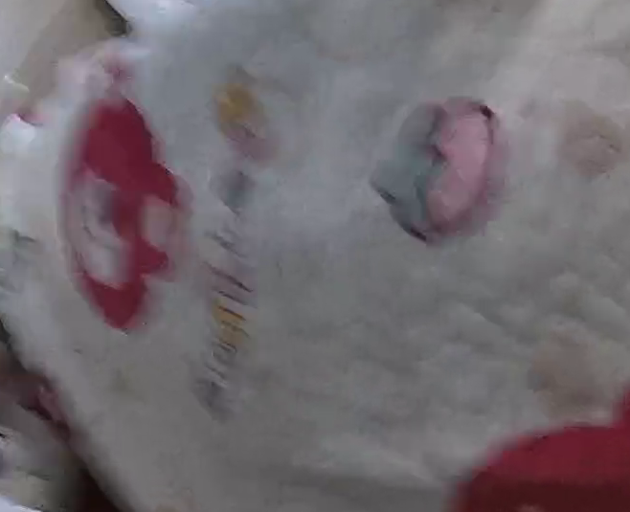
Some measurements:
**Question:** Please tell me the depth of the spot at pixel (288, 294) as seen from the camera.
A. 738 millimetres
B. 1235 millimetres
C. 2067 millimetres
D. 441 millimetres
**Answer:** D

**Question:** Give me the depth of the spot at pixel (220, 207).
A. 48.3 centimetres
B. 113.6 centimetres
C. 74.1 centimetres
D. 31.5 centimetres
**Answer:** A

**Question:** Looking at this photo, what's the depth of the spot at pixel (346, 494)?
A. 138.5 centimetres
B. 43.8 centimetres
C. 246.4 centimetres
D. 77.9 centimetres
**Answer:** B

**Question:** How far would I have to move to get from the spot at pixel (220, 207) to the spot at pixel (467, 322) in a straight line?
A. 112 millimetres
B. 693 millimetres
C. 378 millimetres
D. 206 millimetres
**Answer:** D

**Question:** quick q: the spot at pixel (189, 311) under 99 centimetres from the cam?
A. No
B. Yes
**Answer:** B

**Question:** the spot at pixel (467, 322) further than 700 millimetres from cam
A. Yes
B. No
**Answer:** B

